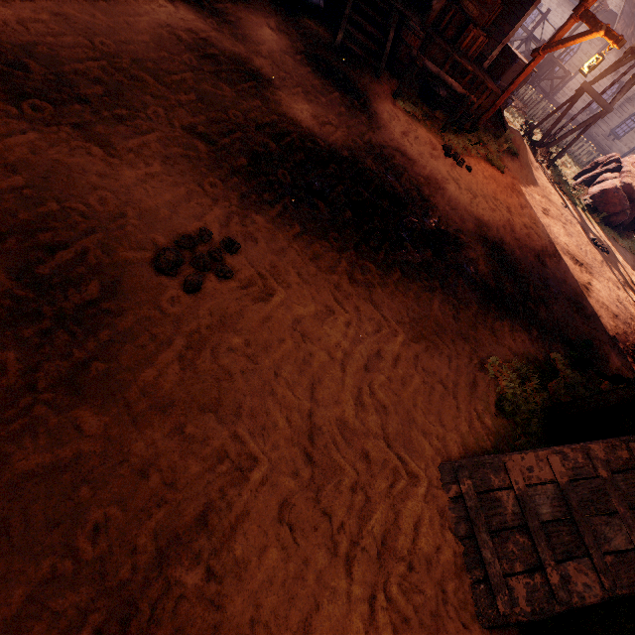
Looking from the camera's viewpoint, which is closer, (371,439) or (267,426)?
(267,426)

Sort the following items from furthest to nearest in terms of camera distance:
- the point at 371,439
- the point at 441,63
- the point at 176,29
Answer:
1. the point at 441,63
2. the point at 176,29
3. the point at 371,439

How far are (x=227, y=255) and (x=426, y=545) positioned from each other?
9.06 ft

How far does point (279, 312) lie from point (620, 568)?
11.3 feet

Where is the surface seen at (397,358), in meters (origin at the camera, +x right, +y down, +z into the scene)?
(0.81, 0.42, 3.21)

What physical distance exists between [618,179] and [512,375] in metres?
14.4

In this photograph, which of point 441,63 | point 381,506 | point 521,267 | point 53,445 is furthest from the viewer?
point 441,63

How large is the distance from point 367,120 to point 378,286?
406cm

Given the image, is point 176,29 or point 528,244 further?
point 528,244

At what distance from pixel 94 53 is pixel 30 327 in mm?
3084

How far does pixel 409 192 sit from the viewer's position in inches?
208

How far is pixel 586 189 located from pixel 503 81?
5.49m

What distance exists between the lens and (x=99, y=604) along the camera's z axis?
1448mm

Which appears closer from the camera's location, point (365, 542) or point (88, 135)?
point (365, 542)

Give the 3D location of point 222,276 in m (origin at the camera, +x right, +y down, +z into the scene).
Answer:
(-0.78, -0.34, 2.62)

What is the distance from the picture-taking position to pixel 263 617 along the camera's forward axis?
1.71 metres

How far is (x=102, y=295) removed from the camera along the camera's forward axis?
211cm

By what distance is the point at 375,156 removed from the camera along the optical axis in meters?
5.34

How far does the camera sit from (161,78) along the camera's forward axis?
3510 mm

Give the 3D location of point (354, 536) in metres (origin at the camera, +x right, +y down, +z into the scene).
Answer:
(0.25, 1.48, 2.15)

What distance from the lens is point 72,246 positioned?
2.16 m

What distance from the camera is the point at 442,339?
3738mm

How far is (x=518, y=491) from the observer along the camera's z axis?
107 inches
